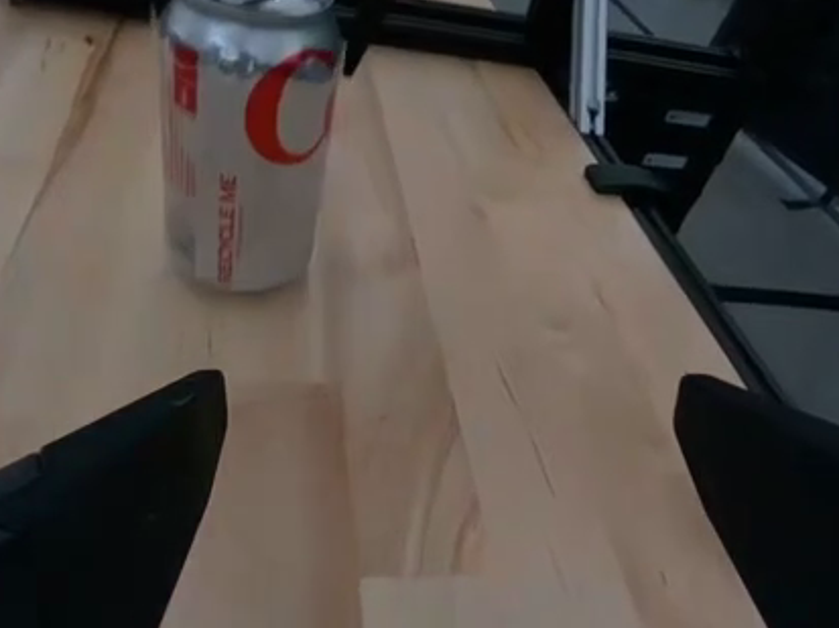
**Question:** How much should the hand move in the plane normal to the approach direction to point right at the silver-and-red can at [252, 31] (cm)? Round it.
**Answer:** It's 6 cm left and 6 cm up in the gripper's frame.

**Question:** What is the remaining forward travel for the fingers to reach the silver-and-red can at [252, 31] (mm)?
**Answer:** 140 mm or so.

